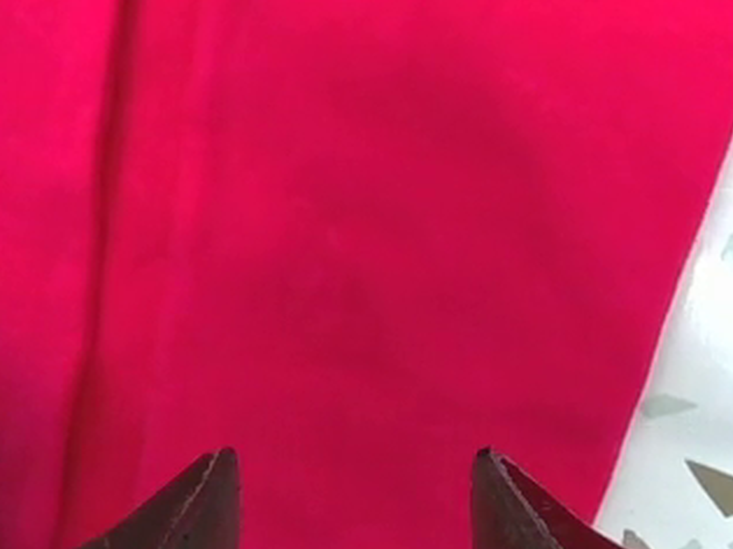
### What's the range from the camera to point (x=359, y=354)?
8.3 inches, roughly.

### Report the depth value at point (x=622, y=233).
Approximately 7.6 inches.

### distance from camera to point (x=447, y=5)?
Its depth is about 7.4 inches.

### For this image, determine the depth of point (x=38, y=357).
Approximately 9.0 inches.

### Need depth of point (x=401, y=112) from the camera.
Somewhere near 7.7 inches.

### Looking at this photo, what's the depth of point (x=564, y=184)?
Somewhere near 7.6 inches.

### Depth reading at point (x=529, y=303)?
About 7.8 inches.

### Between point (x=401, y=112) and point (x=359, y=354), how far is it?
roughly 2.2 inches

